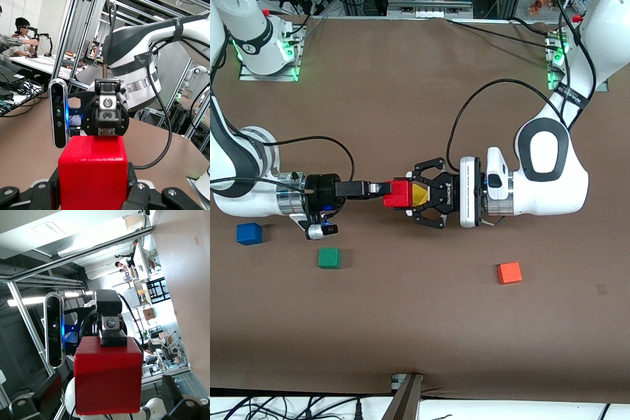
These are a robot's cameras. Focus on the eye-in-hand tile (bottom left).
[INFO] hand-frame displacement to the block @ [108, 375]: 0.1 cm left / 1.9 cm up / 3.4 cm back
